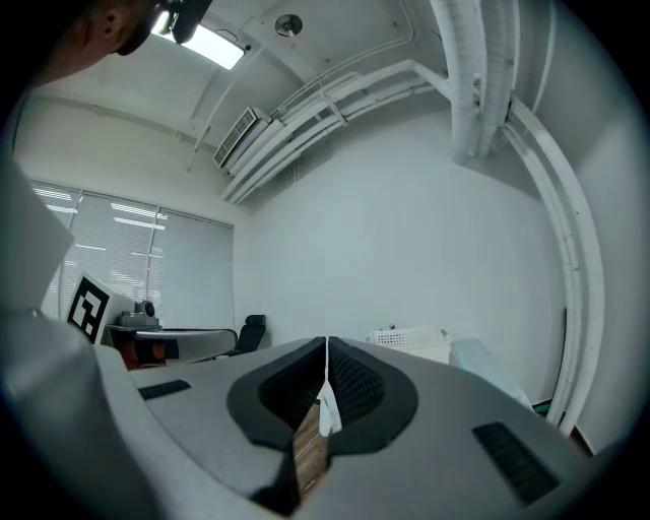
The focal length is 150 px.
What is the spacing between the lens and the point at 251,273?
2083mm

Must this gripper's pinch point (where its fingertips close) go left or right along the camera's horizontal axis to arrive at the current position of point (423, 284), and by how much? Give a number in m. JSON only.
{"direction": "right", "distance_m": 0.635}

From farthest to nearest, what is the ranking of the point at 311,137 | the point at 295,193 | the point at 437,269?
the point at 295,193, the point at 311,137, the point at 437,269

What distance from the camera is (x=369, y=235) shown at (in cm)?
117.8

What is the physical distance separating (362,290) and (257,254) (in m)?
1.57

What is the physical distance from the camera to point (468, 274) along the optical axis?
762mm

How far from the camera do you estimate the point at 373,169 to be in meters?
1.22

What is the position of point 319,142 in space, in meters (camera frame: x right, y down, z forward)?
(-0.112, -1.502, 1.667)

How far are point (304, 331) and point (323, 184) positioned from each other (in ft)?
4.99

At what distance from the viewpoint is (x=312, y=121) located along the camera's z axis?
48.63 inches

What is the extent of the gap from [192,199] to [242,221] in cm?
78.6

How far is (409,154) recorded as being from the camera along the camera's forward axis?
3.441 ft

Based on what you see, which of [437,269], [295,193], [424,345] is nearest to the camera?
[424,345]

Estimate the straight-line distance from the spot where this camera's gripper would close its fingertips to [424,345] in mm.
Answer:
547

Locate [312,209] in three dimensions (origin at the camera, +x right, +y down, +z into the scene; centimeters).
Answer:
(-16.7, -53.4, 155.7)

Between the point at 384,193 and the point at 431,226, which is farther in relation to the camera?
the point at 384,193

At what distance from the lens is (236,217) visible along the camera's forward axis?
6.803 ft

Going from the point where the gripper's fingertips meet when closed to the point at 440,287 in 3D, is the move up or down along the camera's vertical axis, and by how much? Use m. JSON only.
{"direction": "down", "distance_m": 0.125}

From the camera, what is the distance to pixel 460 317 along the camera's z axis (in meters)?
0.75

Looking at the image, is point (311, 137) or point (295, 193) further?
point (295, 193)

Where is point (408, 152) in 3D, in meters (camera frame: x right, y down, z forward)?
(0.683, -0.914, 1.053)

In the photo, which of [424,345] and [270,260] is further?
[270,260]

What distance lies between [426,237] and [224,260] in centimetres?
226.8

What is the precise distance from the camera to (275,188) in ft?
6.63

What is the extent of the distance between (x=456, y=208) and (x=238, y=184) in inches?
95.67

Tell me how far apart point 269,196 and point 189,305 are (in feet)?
5.86

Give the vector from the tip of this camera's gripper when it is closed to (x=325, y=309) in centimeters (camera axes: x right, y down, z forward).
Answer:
(-1.7, 37.9, 120.8)
